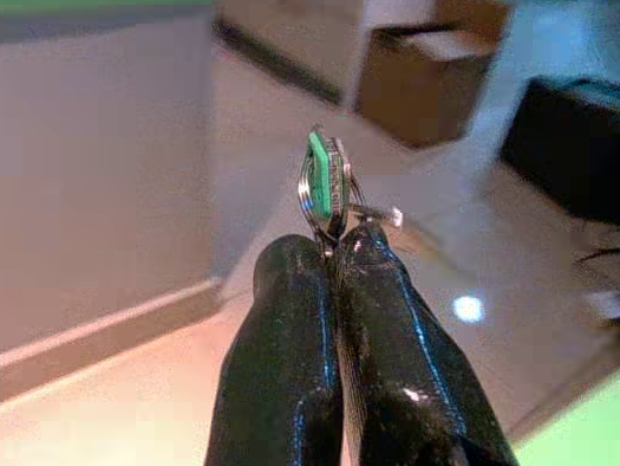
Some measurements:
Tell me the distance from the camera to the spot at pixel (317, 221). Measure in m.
0.102 metres
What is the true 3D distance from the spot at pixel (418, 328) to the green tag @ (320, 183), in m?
0.044 metres
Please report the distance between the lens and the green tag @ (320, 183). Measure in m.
0.102 metres
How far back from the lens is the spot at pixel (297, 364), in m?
0.061 metres
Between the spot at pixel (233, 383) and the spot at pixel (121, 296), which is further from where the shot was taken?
the spot at pixel (121, 296)
